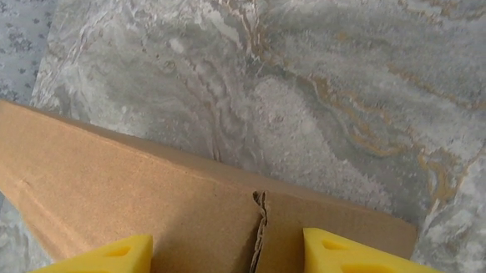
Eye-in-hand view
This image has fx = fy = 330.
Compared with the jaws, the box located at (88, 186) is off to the left.
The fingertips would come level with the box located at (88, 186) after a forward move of 3.9 cm.
